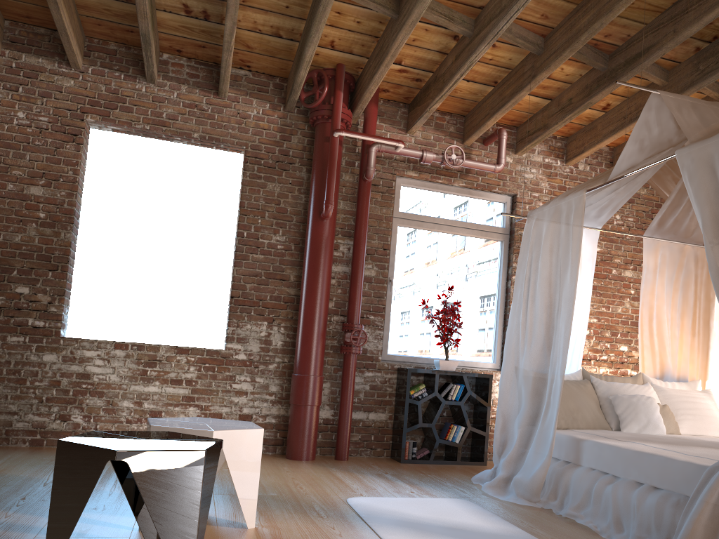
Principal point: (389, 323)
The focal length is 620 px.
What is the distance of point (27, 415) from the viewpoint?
16.0 feet

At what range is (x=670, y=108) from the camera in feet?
11.9

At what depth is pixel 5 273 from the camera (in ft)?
16.0

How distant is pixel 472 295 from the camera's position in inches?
244

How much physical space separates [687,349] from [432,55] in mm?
3272

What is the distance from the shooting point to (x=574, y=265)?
13.5 ft

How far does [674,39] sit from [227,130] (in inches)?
141

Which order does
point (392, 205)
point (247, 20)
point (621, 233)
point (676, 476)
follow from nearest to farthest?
point (676, 476) < point (247, 20) < point (621, 233) < point (392, 205)

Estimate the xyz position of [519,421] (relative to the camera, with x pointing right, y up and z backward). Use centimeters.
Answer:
(93, -71, -447)

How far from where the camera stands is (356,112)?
18.3ft

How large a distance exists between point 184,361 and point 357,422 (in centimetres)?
162

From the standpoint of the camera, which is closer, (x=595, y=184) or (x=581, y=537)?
(x=581, y=537)

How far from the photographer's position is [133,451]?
214 cm

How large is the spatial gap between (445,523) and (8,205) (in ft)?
13.8

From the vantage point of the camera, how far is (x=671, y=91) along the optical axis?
5056 millimetres

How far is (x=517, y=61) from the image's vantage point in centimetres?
510

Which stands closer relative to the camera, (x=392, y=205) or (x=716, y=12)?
(x=716, y=12)

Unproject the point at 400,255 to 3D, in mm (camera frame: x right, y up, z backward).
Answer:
(96, 657, -5983)

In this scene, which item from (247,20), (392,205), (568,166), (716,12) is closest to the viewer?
(716,12)

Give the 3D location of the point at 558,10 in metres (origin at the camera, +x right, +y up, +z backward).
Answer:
(1.19, 2.23, -4.42)

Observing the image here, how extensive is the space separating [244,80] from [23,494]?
3828mm

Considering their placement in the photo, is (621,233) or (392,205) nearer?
(621,233)

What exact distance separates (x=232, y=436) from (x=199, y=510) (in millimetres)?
693
